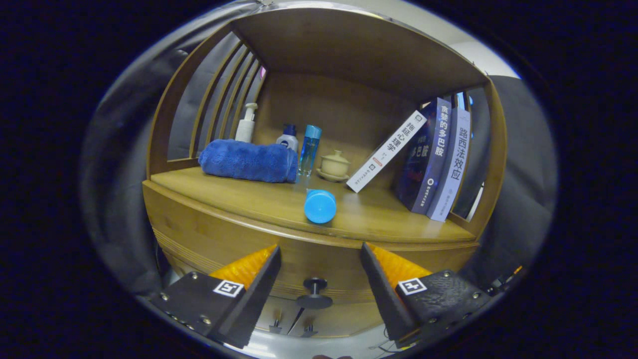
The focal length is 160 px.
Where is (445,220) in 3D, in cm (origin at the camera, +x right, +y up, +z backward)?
(24.1, -7.8, -25.0)

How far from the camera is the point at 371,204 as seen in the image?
0.272 metres

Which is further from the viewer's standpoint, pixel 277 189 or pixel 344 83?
pixel 344 83

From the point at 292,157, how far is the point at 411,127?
25.6 cm

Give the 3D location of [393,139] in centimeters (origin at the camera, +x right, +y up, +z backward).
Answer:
(14.5, 10.9, -30.1)

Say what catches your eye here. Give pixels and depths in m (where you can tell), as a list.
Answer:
- dark drawer knob [314, 292]
- folded blue towel [249, 160]: 0.238 m
- lidded cup [334, 164]: 0.388 m
- blue bottle [320, 205]: 0.150 m

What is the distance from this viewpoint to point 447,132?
0.749 feet

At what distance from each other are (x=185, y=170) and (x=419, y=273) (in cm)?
35.0

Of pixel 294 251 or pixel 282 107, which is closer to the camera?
pixel 294 251

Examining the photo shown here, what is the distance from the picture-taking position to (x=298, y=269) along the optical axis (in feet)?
0.475

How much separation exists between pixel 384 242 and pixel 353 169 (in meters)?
0.369

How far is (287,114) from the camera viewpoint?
45.9 centimetres

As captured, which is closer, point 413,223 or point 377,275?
point 377,275

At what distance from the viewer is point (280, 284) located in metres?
0.149

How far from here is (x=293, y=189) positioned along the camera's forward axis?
262mm

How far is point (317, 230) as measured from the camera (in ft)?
0.504

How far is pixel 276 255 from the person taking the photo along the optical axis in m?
0.127

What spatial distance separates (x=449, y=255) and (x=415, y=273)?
148 mm
